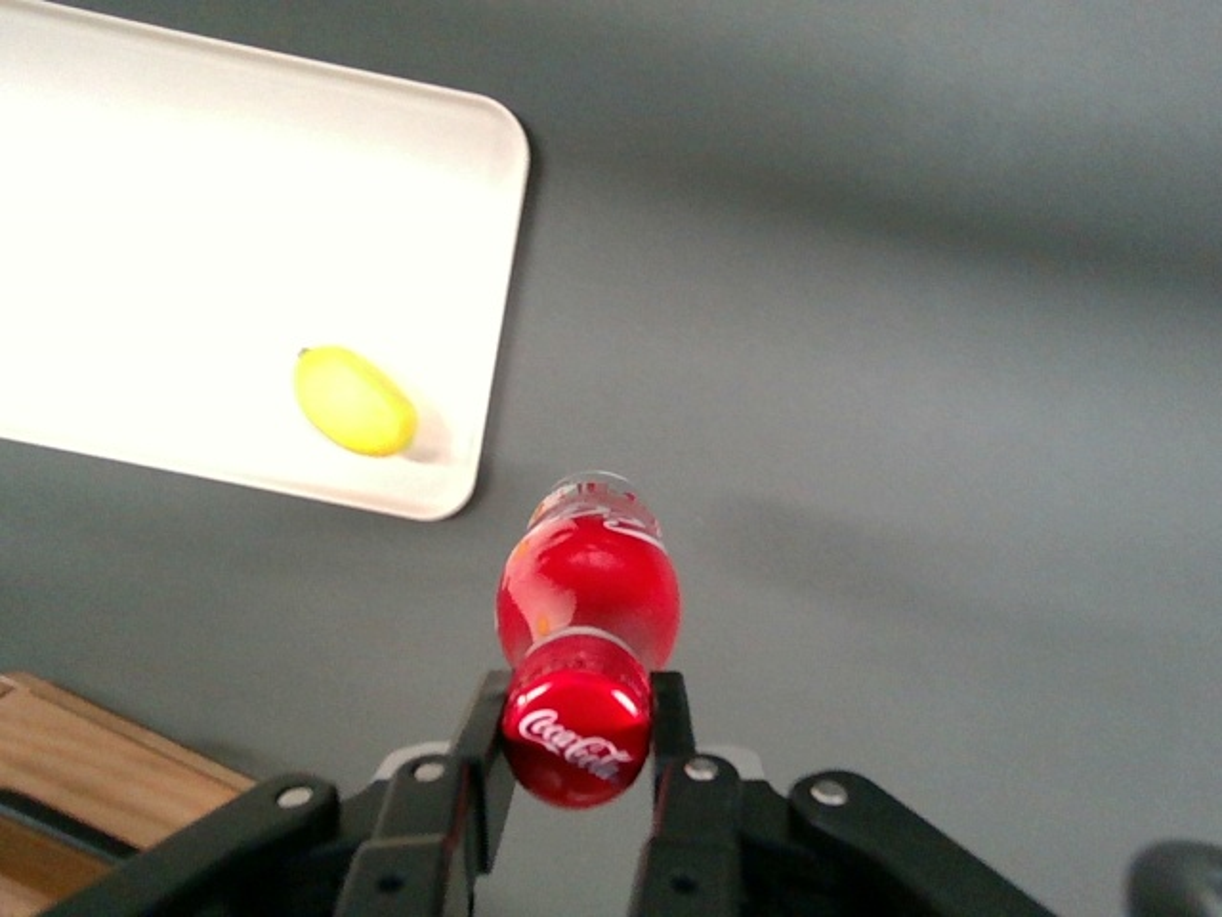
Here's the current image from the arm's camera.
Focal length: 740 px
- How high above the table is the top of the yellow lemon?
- It reaches 0.046 meters.
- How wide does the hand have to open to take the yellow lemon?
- Best guess: 0.050 meters.
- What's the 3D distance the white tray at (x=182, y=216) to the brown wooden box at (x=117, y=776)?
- About 0.370 meters apart.
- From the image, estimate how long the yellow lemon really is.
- 0.084 meters, roughly.
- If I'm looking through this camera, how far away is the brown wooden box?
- 0.485 meters or so.
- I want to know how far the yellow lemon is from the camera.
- Close to 0.438 meters.
